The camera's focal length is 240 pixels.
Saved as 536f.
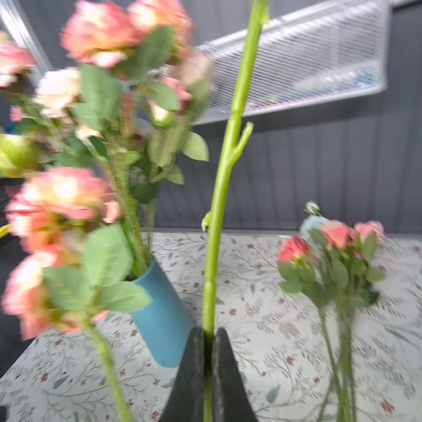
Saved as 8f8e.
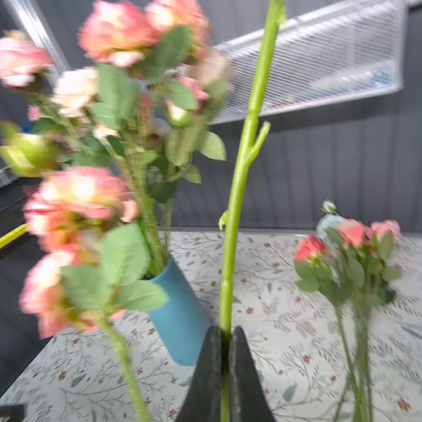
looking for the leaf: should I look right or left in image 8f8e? Left
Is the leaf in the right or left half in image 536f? Left
